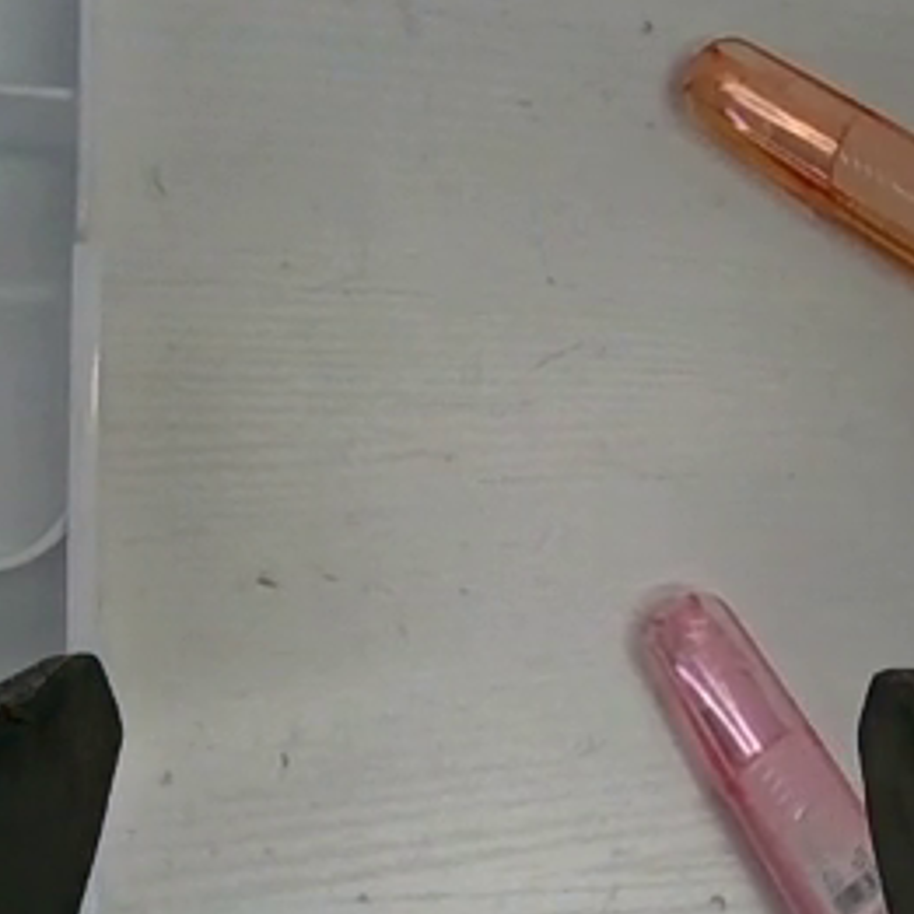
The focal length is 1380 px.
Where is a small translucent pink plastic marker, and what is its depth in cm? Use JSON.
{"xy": [803, 817], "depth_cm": 29.6}
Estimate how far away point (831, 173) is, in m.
0.30
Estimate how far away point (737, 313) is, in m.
0.31
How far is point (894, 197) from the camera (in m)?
0.31
